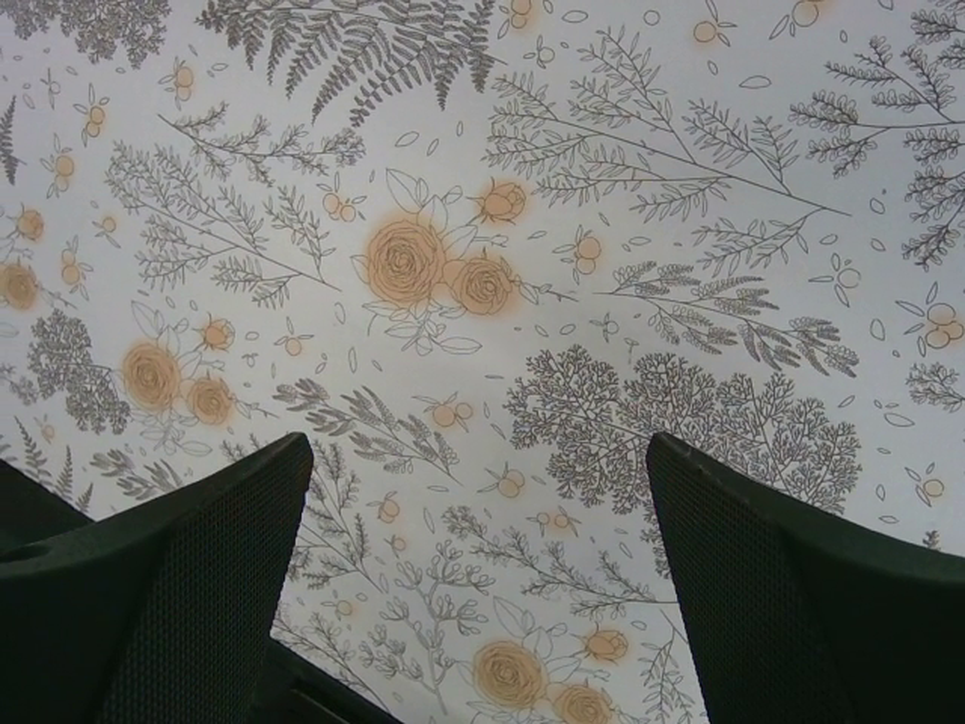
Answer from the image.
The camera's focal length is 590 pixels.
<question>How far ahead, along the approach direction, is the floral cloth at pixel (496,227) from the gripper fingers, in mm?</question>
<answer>~145 millimetres.</answer>
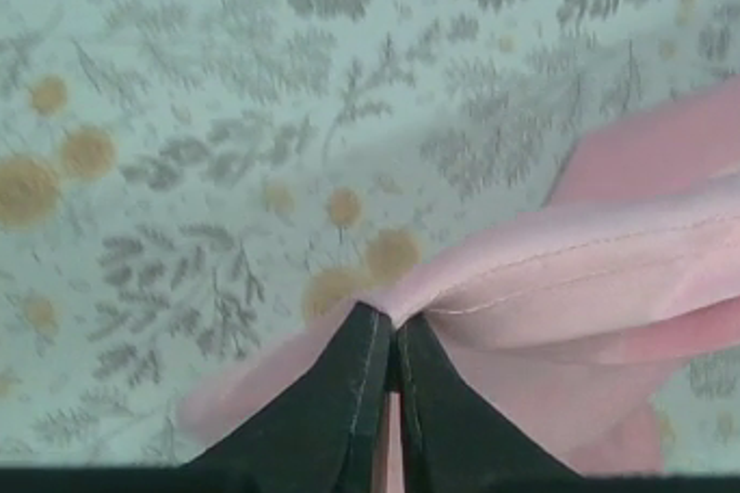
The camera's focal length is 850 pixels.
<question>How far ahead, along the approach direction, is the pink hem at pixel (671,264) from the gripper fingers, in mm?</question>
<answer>~13 millimetres.</answer>
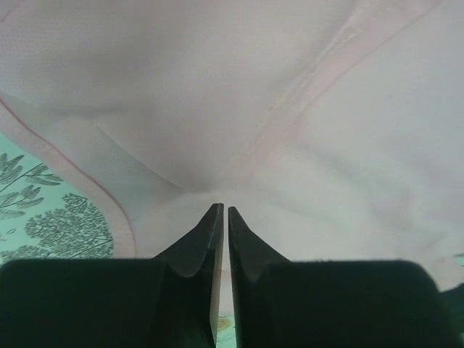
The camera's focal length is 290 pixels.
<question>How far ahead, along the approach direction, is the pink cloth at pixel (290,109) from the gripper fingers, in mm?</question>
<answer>~41 millimetres.</answer>
